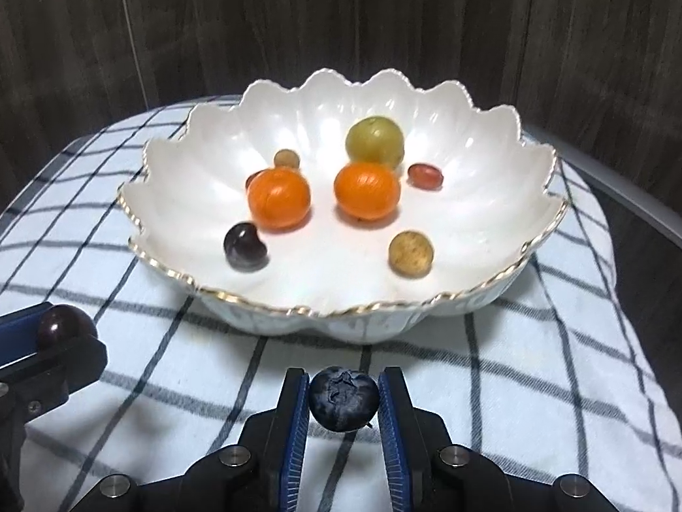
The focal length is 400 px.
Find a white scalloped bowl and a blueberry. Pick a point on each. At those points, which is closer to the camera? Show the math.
White scalloped bowl: at (501, 186), depth ≈ 27.0 cm
Blueberry: at (342, 398), depth ≈ 11.0 cm
Comparison: 11.0 < 27.0
Closer to the camera: blueberry
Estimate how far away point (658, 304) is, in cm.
44.6
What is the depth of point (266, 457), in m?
0.079
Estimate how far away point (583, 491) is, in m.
0.060
